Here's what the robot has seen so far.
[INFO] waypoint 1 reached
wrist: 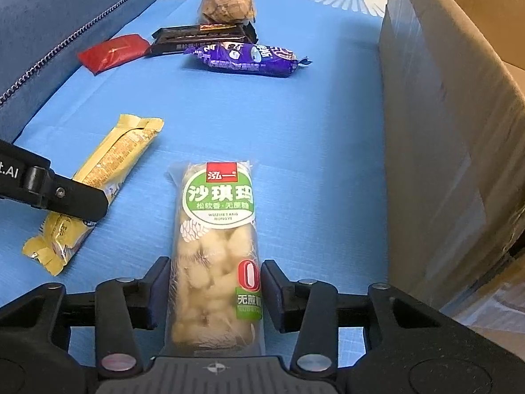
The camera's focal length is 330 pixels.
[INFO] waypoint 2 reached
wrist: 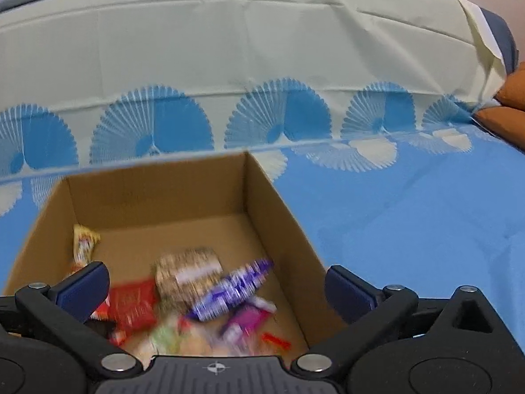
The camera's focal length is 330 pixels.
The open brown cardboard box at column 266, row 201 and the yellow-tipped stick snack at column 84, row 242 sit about 9.8 inches from each other.
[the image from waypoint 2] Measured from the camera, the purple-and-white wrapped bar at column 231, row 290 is 13.1 inches away.
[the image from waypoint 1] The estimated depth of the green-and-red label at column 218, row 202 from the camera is 6.0 inches.
